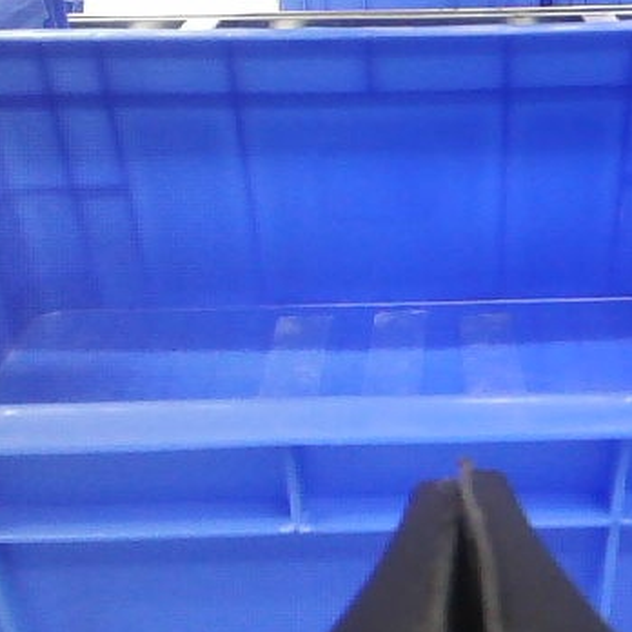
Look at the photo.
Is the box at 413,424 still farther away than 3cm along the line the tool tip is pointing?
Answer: Yep
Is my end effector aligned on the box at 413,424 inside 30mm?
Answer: Yep
